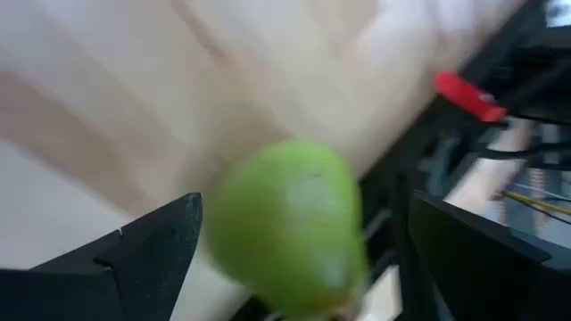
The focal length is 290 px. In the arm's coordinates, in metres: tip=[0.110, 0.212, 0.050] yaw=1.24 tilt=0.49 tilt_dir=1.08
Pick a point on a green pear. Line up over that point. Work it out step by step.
Green pear: at (282, 209)
Spot straight below the gripper: (275, 174)
Offset right in the picture ≈ -0.002 m
Offset up in the picture ≈ -0.011 m
Picture right, in the arm's axes = (cos(yaw), sin(yaw)) = (cos(1.24), sin(1.24)) = (0.325, 0.946)
Picture up, in the arm's axes = (-sin(yaw), cos(yaw)) = (-0.946, 0.325)
Move = offset right × picture right + offset up × picture up = -0.002 × (0.325, 0.946) + (-0.011) × (-0.946, 0.325) = (0.010, -0.005) m
Goal = tip + move = (0.110, 0.212) + (0.010, -0.005) = (0.120, 0.207) m
Length of the move = √(0.010² + (-0.005)²) = 0.011 m
Lined up to begin with (within 0.02 m)? 0.011 < 0.02, so yes
